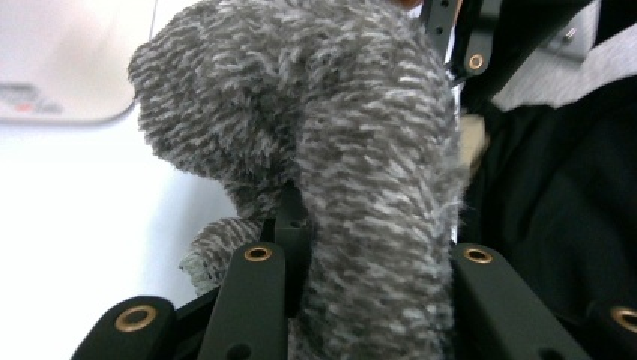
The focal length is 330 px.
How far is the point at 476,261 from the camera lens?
0.234ft

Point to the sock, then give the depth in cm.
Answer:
(361, 135), 7.0 cm

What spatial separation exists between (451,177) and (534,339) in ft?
0.117

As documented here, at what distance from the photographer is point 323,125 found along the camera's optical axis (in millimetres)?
74

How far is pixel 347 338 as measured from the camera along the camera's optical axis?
0.067 metres

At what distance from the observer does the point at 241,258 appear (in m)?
0.072

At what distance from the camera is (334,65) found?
0.074 meters

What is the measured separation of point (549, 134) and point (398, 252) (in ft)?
1.278

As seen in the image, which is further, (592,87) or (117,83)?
(592,87)

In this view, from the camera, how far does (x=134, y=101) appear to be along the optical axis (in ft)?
0.818

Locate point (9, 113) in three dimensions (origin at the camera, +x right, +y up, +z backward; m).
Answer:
(-0.216, 0.047, -0.227)

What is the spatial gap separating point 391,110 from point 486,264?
0.039 meters

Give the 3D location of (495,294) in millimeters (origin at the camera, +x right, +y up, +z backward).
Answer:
(33, -22, -61)

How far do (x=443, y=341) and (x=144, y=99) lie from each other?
9.7 centimetres

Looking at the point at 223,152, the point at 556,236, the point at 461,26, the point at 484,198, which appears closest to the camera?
the point at 223,152

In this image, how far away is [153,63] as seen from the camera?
0.090 meters

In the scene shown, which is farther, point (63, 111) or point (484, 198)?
point (484, 198)

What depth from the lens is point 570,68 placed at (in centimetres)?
121.6
